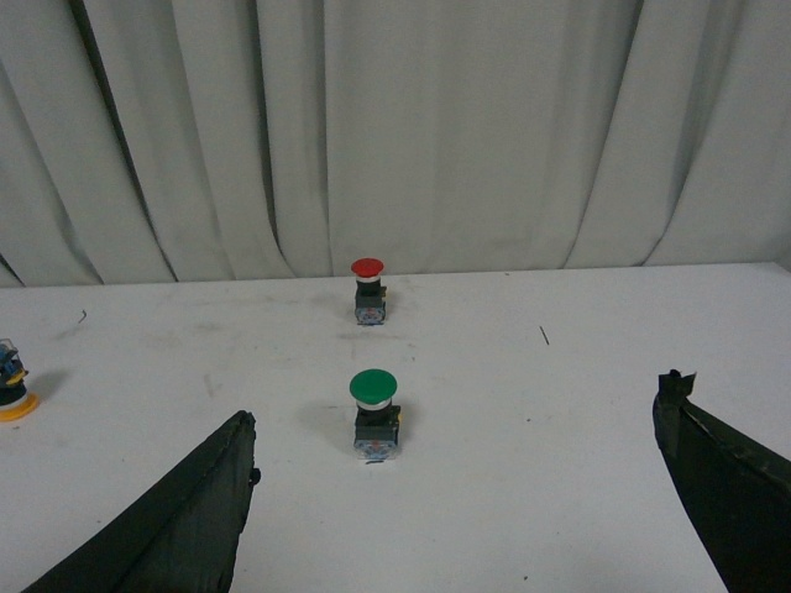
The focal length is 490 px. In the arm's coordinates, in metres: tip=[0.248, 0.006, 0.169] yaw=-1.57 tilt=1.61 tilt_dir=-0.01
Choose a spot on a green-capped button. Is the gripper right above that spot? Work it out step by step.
Green-capped button: at (373, 414)
Going straight down, the gripper lands: below the image
Error right in the image ≈ -0.033 m
Error up in the image ≈ 0.229 m
Image right, in the arm's axes = (cos(yaw), sin(yaw)) = (cos(-1.57), sin(-1.57)) = (0.001, -1.000)
Image up, in the arm's axes = (-sin(yaw), cos(yaw)) = (1.000, 0.001)
Move = error right × image right + error up × image up = -0.033 × (0.001, -1.000) + 0.229 × (1.000, 0.001) = (0.229, 0.033) m
Goal = tip + move = (0.248, 0.006) + (0.229, 0.033) = (0.477, 0.039) m
Length of the move = √(0.229² + 0.033²) = 0.231 m
Lined up (within 0.02 m)? 0.231 ≥ 0.02, so no
